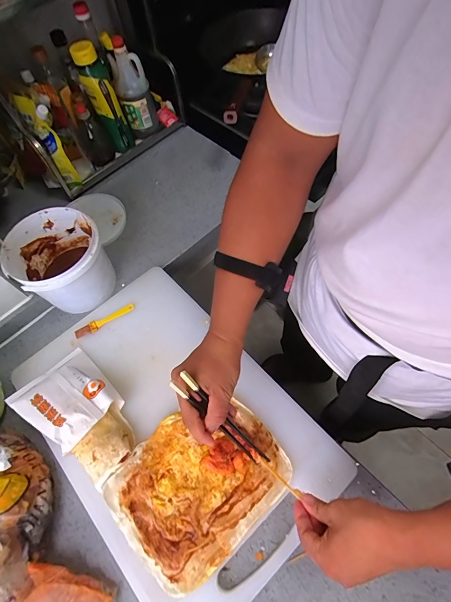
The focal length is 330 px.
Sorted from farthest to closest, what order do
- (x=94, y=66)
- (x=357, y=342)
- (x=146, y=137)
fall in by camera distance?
(x=146, y=137) → (x=94, y=66) → (x=357, y=342)

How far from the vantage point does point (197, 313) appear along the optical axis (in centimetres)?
64.8

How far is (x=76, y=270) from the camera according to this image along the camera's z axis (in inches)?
22.20

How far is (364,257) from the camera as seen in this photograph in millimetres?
314

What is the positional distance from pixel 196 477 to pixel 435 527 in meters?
0.319

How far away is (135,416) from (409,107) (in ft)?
1.817

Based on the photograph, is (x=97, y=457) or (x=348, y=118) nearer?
(x=348, y=118)

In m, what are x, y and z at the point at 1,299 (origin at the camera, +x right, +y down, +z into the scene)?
(-0.423, -0.002, 0.615)

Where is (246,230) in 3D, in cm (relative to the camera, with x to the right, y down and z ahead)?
(2.6, -8.6, 40.3)

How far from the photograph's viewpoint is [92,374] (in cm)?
57.8

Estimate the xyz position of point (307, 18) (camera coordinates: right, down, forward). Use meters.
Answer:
(0.066, -0.226, 0.264)

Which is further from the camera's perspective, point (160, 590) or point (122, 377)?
point (122, 377)

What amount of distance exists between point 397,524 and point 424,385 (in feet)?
0.505

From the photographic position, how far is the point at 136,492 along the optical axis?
504 millimetres

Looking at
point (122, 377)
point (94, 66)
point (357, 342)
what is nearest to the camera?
point (357, 342)

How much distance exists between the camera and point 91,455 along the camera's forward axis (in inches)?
20.07

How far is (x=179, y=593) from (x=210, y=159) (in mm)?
881

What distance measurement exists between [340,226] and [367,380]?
0.193 metres

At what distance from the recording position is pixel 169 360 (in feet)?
1.997

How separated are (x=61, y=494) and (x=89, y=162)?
757 millimetres

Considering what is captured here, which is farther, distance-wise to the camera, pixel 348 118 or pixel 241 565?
pixel 241 565

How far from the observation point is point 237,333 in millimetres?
434

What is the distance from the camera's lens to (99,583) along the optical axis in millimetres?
463
